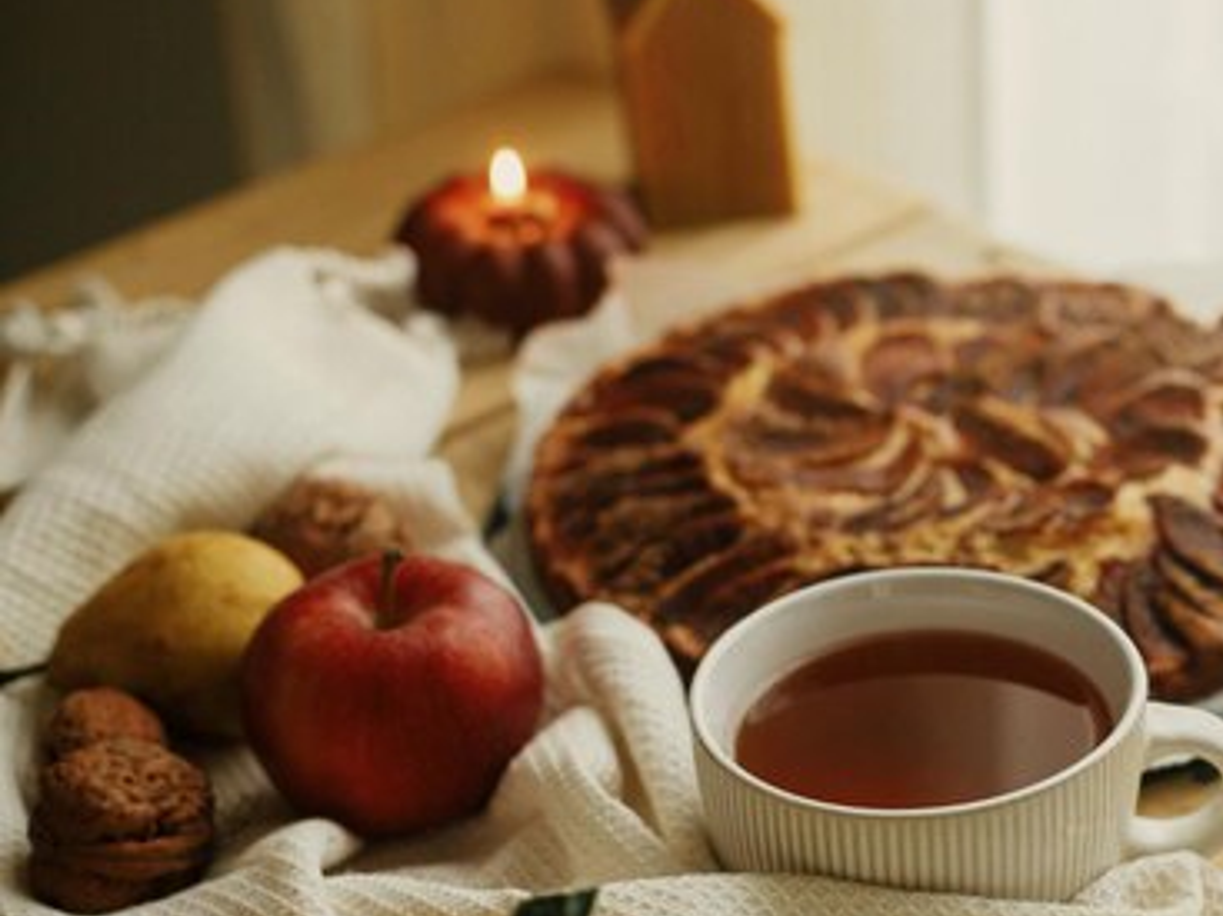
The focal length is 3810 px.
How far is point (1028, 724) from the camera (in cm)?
91.5
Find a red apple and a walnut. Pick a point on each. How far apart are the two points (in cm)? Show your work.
Red apple: at (391, 691), depth ≈ 93.7 cm
Walnut: at (118, 827), depth ≈ 92.4 cm
Difference across the image ≈ 7.2 cm
Depth difference = 93.7 - 92.4 = 1.3 cm
Straight-line distance = √(difference across the image² + depth difference²) = √(7.2² + 1.3²) = 7.3 cm
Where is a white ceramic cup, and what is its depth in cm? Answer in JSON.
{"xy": [958, 834], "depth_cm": 87.4}
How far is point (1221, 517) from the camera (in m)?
1.050
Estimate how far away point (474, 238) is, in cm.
119.6
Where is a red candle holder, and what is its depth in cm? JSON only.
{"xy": [518, 244], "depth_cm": 119.4}
